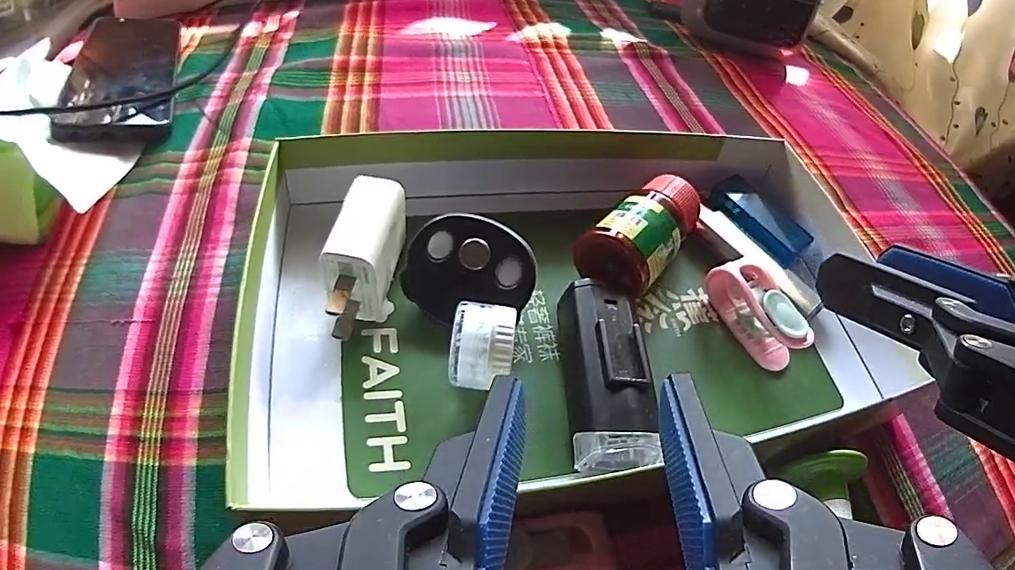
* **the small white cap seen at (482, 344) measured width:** 1.9 cm
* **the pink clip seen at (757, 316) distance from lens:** 20.3 cm
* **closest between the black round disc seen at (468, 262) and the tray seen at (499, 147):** the black round disc
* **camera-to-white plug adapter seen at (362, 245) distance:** 16.4 cm
